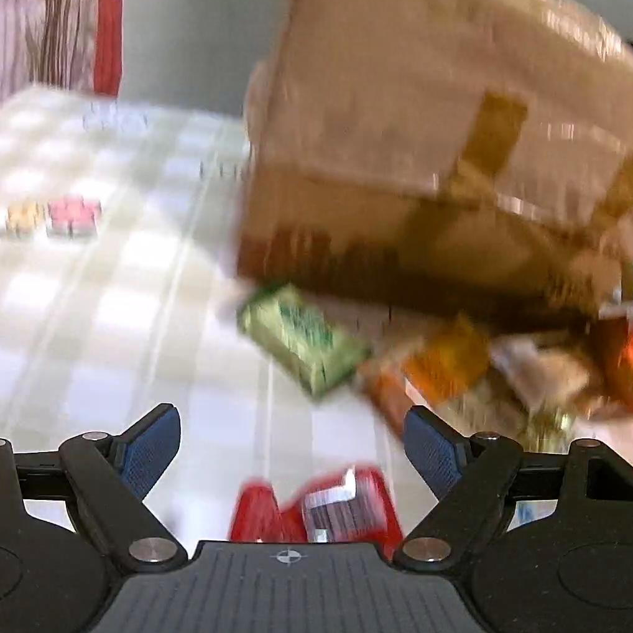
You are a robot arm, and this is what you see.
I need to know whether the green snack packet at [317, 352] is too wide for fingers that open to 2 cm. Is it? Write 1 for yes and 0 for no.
1
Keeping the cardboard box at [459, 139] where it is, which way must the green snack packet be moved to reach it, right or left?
Right.
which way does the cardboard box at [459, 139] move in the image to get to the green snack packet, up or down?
Down.
